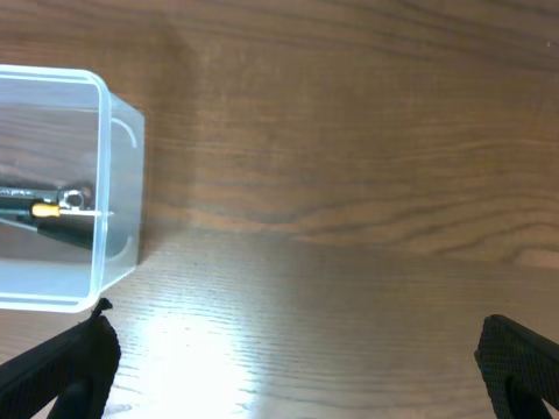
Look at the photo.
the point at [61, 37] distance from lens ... 0.391 meters.
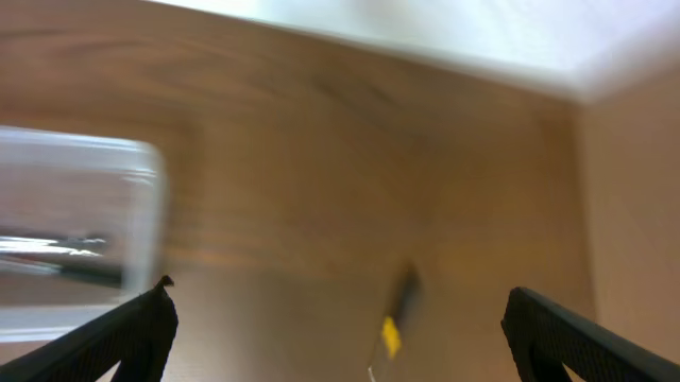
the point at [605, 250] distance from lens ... 0.557 meters.
